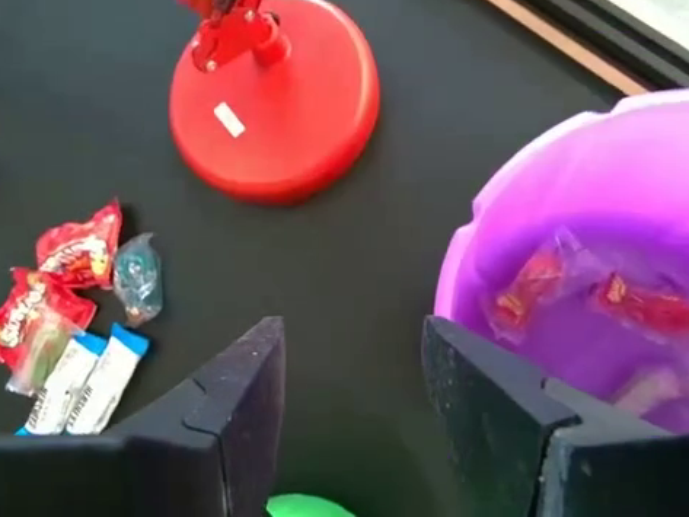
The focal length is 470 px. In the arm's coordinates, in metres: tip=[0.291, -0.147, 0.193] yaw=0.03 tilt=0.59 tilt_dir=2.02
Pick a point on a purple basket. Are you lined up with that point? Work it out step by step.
Purple basket: at (646, 175)
Where the gripper would land: (416, 338)
Offset right in the picture ≈ 0.109 m
Offset up in the picture ≈ 0.073 m
Picture right, in the arm's axes = (cos(yaw), sin(yaw)) = (cos(0.03), sin(0.03)) = (1.000, 0.030)
Picture up, in the arm's axes = (-sin(yaw), cos(yaw)) = (-0.030, 1.000)
Move = offset right * picture right + offset up * picture up = 0.109 * (1.000, 0.030) + 0.073 * (-0.030, 1.000) = (0.107, 0.076) m
Goal = tip + move = (0.291, -0.147) + (0.107, 0.076) = (0.398, -0.071) m
Length of the move = sqrt(0.107^2 + 0.076^2) = 0.131 m
Lined up (within 0.02 m)? 0.131 >= 0.02, so no
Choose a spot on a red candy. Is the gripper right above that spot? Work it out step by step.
Red candy: at (76, 248)
Where the gripper would land: (416, 338)
Offset right in the picture ≈ -0.237 m
Offset up in the picture ≈ 0.063 m
Picture right, in the arm's axes = (cos(yaw), sin(yaw)) = (cos(0.03), sin(0.03)) = (1.000, 0.030)
Picture up, in the arm's axes = (-sin(yaw), cos(yaw)) = (-0.030, 1.000)
Move = offset right * picture right + offset up * picture up = -0.237 * (1.000, 0.030) + 0.063 * (-0.030, 1.000) = (-0.239, 0.056) m
Goal = tip + move = (0.291, -0.147) + (-0.239, 0.056) = (0.052, -0.091) m
Length of the move = sqrt((-0.239)^2 + 0.056^2) = 0.245 m
Lined up (within 0.02 m)? 0.245 >= 0.02, so no
